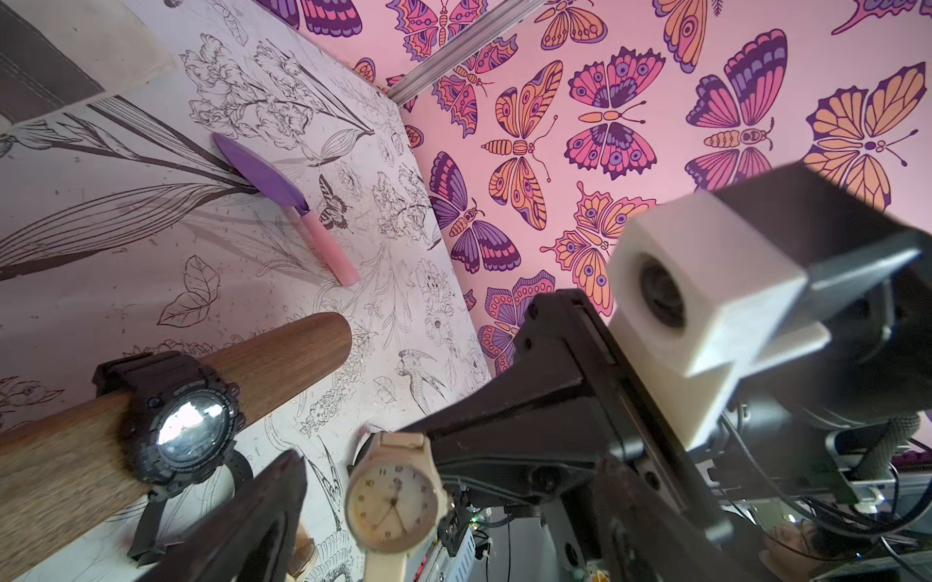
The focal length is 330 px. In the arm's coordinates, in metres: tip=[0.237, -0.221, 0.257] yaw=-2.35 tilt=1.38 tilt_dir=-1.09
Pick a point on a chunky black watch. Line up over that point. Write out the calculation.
Chunky black watch: pixel (182, 423)
Where the gripper would land: (413, 477)
Error right in the picture ≈ -0.020 m
Error up in the picture ≈ 0.037 m
Picture right, in the arm's axes = (cos(yaw), sin(yaw)) = (cos(-2.35), sin(-2.35)) = (-0.703, -0.711)
Picture up, in the arm's axes = (-sin(yaw), cos(yaw)) = (0.711, -0.703)
Move = error right × picture right + error up × picture up = -0.020 × (-0.703, -0.711) + 0.037 × (0.711, -0.703) = (0.040, -0.012) m
New position = tip + move = (0.237, -0.221) + (0.040, -0.012) = (0.277, -0.233) m
Distance to move = √(0.040² + (-0.012)²) = 0.042 m
Already lined up (within 0.02 m)? 0.042 ≥ 0.02, so no
